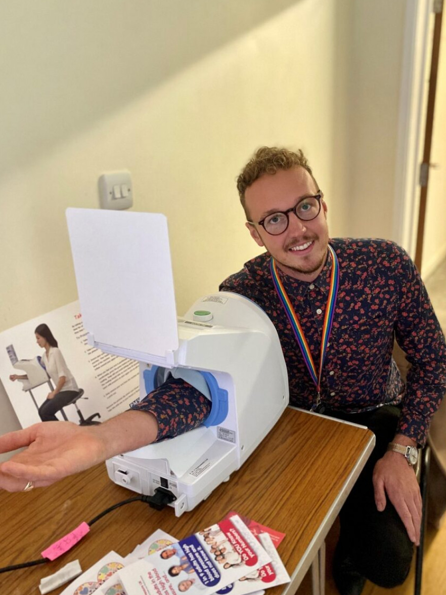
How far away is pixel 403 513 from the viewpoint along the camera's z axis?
1196 millimetres

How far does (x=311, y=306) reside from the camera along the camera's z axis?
1.29m

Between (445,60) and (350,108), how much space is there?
1.27m

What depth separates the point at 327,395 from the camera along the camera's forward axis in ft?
4.48

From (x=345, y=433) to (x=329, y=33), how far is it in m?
1.77

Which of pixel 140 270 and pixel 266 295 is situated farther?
pixel 266 295

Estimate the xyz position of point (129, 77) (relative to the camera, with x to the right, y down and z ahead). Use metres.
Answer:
(-0.24, -0.56, 1.29)

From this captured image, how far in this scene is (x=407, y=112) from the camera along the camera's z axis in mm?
2404

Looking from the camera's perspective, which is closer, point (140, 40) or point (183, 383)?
point (183, 383)

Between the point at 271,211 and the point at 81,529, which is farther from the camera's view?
the point at 271,211

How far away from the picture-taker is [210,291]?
177 centimetres

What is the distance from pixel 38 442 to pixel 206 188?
3.25 feet

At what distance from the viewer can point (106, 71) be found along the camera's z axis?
1.23 m

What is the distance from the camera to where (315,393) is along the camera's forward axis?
136cm

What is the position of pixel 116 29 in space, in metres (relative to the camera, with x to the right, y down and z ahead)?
(-0.26, -0.65, 1.23)

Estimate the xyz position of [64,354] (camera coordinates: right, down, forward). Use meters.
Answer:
(-0.38, 0.14, 1.22)

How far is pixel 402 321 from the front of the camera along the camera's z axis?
1.33m

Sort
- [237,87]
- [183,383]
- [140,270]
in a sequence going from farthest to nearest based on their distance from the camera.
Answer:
[237,87], [183,383], [140,270]

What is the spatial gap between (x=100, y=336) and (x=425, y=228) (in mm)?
2759

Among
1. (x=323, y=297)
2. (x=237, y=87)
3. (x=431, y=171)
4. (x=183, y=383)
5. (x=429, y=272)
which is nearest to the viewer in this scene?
(x=183, y=383)

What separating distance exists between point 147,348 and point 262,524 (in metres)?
0.37

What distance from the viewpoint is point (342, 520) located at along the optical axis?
1.34 metres

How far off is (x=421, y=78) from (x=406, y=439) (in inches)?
73.3
